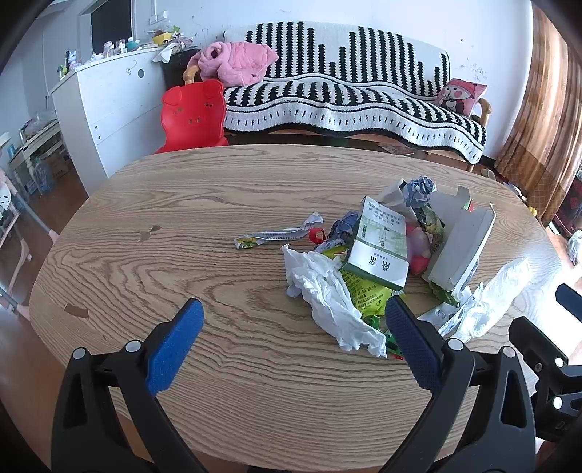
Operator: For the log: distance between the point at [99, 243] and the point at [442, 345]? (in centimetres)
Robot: 44.6
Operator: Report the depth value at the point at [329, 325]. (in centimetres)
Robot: 17.5
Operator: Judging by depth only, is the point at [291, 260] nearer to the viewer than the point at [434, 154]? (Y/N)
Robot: Y
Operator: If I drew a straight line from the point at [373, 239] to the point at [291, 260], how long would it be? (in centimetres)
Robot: 8.0
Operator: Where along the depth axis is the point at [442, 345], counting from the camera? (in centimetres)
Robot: 6.2
